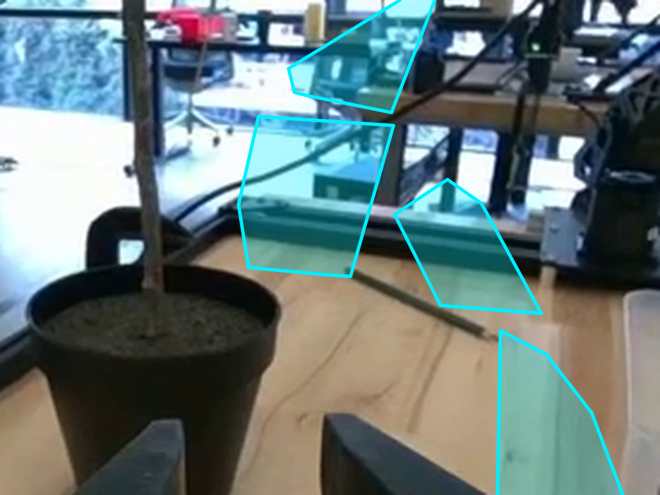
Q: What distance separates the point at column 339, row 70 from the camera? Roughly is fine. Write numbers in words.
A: three hundred eighty-six centimetres
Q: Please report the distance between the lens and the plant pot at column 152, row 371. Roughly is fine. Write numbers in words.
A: thirty-one centimetres
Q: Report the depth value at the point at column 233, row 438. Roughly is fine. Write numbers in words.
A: thirty-six centimetres
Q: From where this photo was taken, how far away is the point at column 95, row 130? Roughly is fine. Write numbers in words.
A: four hundred ninety-four centimetres
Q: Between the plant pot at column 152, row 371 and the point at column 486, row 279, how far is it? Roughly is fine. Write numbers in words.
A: forty-eight centimetres
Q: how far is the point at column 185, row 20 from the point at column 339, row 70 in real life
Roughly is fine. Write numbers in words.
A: seventy-nine centimetres
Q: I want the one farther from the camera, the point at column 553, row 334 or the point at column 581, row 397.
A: the point at column 553, row 334
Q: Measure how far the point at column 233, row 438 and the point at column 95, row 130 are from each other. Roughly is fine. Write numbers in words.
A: four hundred eighty-nine centimetres
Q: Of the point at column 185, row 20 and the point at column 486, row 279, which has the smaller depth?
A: the point at column 486, row 279
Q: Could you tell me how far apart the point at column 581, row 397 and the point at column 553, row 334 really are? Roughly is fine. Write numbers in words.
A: ten centimetres
